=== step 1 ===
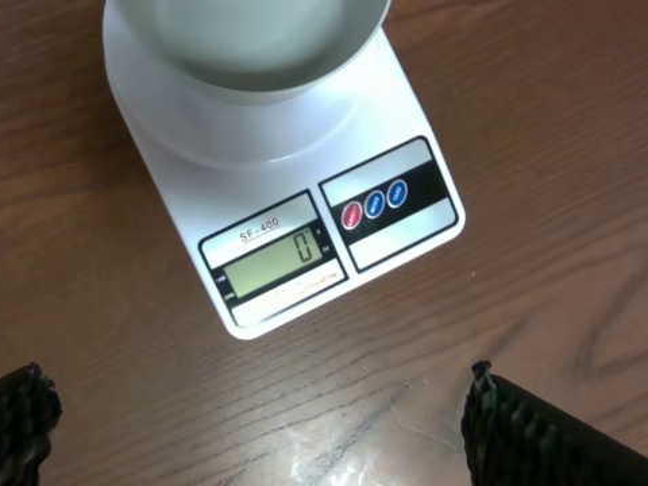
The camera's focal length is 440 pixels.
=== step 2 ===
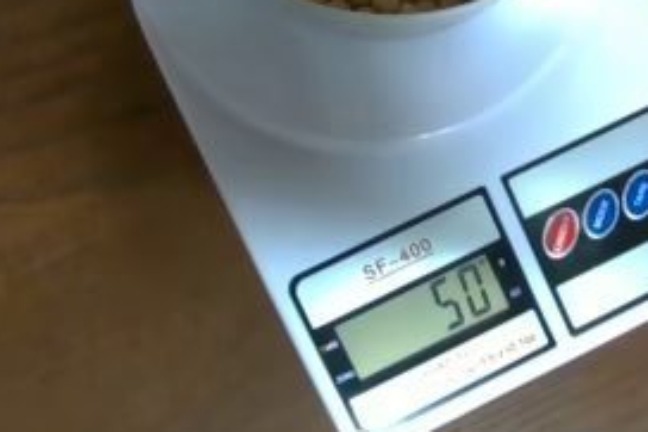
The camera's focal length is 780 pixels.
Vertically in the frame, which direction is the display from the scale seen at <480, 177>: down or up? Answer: down
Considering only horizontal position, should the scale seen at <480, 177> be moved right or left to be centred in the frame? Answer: left
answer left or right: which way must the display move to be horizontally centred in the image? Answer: left
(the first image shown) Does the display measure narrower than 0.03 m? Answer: yes
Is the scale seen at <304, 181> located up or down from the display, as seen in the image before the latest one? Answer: up
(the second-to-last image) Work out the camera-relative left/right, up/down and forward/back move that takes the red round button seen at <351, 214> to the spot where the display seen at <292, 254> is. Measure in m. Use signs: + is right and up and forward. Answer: -0.033, -0.022, -0.003
